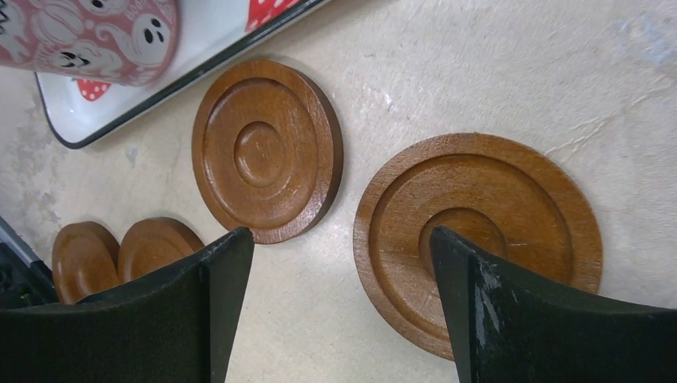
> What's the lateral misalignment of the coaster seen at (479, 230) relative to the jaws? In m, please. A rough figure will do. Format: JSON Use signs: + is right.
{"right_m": 0.06}
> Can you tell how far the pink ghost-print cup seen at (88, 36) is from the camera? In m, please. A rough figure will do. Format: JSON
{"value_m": 0.19}
